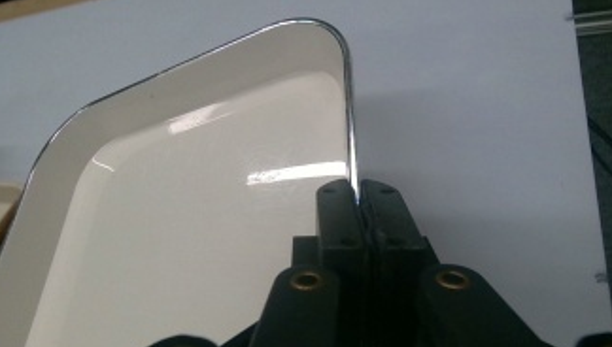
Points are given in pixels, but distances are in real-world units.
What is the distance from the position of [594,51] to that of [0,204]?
3.933 ft

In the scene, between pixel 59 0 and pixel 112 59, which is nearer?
pixel 112 59

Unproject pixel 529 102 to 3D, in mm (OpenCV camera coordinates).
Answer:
(91, -29, 165)

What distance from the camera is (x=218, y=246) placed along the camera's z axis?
17.9cm

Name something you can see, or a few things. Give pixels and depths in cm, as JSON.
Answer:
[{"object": "plate", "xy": [165, 246], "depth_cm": 19.1}]

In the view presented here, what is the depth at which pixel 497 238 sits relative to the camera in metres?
0.137

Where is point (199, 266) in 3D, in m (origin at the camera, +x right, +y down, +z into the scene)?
(-0.046, 0.040, 0.177)

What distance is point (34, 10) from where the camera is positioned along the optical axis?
513 millimetres

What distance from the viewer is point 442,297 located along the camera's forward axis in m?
0.065

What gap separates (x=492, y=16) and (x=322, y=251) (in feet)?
0.597

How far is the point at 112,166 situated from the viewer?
241 mm

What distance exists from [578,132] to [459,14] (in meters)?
0.097

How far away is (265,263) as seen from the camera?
16.5 centimetres

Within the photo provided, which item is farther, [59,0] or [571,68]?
[59,0]

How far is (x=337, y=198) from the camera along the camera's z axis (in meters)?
0.098

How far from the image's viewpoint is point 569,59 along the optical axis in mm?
171

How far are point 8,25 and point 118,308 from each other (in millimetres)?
440
